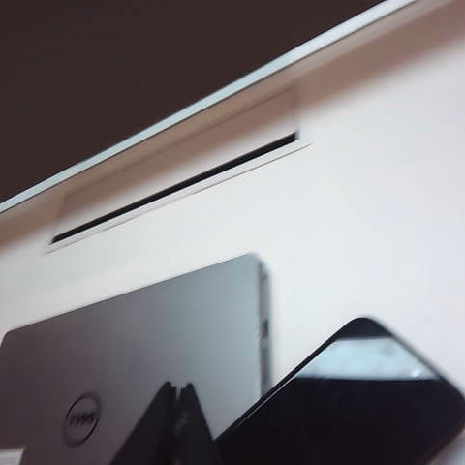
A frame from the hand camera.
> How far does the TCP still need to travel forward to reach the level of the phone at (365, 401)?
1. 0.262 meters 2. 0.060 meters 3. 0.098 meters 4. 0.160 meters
3
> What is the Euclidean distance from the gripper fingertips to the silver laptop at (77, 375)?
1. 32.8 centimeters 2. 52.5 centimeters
1
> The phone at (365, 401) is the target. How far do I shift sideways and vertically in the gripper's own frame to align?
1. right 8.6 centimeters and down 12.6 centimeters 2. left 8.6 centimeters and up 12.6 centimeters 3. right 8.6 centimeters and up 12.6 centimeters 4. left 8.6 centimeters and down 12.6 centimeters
1
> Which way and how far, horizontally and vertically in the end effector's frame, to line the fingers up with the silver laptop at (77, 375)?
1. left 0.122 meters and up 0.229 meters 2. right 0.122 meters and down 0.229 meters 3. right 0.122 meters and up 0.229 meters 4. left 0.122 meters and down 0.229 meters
4
